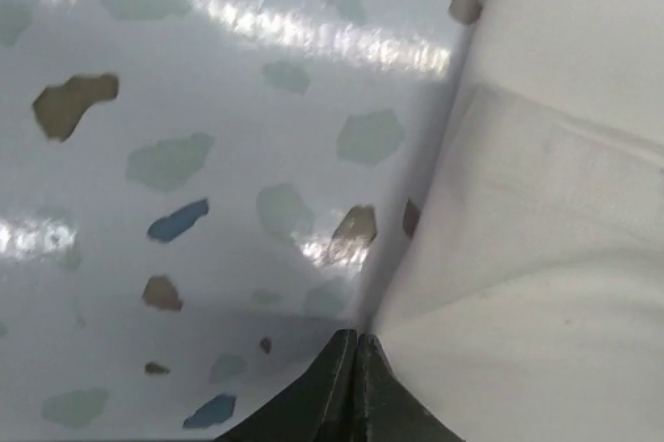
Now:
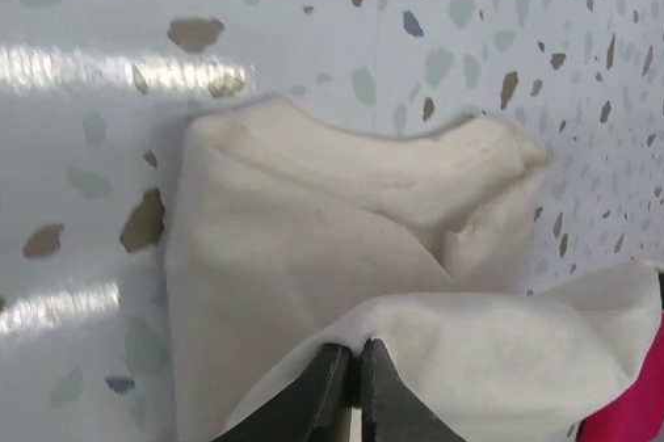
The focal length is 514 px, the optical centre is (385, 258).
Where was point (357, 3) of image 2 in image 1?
out of view
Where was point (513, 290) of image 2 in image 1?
out of view
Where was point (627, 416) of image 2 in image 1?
out of view
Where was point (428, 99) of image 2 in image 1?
out of view
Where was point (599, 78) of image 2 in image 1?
out of view
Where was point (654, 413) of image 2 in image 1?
out of view
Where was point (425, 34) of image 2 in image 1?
out of view
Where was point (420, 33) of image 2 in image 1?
out of view
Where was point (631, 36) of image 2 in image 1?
out of view
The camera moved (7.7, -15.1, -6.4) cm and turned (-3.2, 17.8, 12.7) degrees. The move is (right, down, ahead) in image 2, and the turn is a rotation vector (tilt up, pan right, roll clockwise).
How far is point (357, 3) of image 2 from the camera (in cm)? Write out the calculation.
In image 1: out of view, so can't triangulate
Estimated depth: about 22.5 cm
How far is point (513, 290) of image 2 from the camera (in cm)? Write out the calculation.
In image 1: out of view, so can't triangulate
Estimated depth: about 35.6 cm
